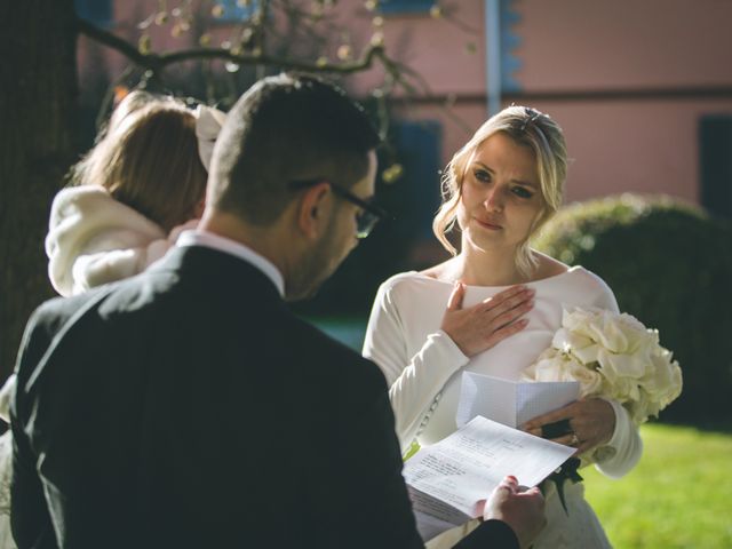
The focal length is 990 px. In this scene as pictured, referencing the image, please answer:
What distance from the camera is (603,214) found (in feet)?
28.8

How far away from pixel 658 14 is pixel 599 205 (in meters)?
8.00

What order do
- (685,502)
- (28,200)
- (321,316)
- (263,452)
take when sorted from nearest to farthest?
(263,452)
(28,200)
(685,502)
(321,316)

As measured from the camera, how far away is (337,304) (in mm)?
13891

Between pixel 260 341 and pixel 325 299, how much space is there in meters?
12.2

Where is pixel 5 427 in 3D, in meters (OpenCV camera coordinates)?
(-1.29, 0.54, 3.52)

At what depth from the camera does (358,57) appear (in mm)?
13906

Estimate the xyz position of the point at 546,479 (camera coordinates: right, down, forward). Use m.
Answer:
(0.52, 0.59, 2.83)

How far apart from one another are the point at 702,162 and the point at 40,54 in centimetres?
1373

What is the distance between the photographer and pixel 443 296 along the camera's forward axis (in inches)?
126

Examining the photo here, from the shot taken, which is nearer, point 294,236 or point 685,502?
point 294,236

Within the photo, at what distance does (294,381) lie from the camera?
5.56ft

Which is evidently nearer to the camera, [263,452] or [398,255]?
[263,452]

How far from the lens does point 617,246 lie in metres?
8.58

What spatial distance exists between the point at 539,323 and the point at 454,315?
27cm

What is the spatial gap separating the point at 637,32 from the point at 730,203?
310 centimetres

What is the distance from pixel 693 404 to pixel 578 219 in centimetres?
190

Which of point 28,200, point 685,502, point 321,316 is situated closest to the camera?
point 28,200

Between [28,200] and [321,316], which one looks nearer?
[28,200]

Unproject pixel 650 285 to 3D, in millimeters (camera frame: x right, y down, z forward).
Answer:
(2438, 93, 8469)

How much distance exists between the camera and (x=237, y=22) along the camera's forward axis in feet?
22.0

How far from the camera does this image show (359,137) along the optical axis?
1853mm

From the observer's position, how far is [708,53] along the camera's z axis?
623 inches
